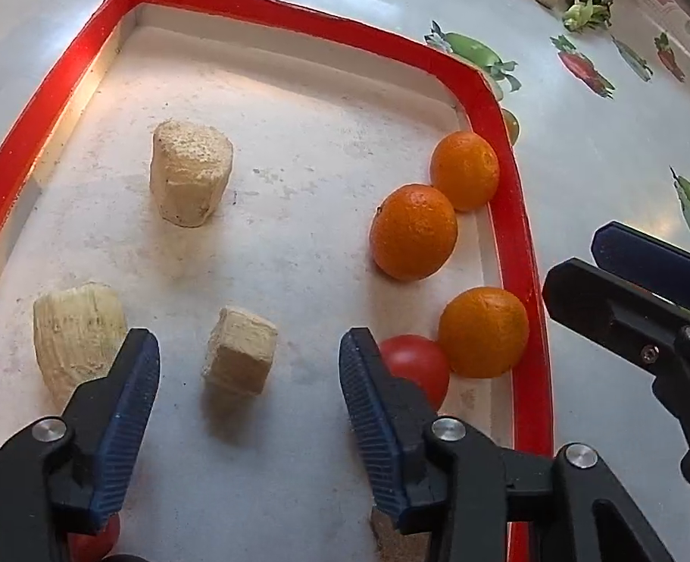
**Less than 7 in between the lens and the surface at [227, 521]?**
yep

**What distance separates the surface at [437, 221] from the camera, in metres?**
roughly 0.166 m

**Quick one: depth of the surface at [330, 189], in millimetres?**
roughly 198 mm

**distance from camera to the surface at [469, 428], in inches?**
roughly 3.4 in

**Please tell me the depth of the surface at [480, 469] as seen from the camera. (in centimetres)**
roughly 7.5 cm

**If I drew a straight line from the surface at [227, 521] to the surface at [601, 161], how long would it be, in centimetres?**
roughly 32.6 cm

